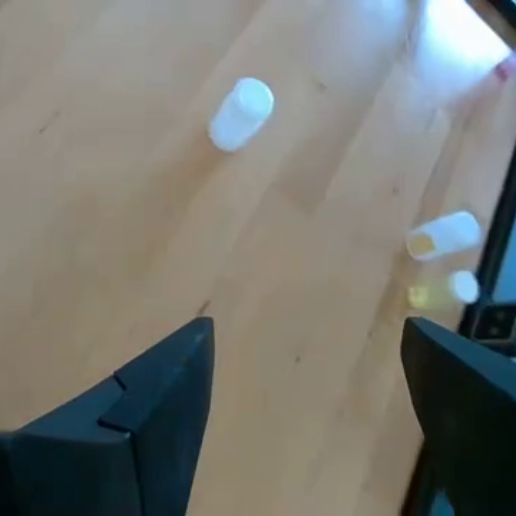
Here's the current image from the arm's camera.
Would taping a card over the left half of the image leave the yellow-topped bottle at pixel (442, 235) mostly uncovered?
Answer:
yes
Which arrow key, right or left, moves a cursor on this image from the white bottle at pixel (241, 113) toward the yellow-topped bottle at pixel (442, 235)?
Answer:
right
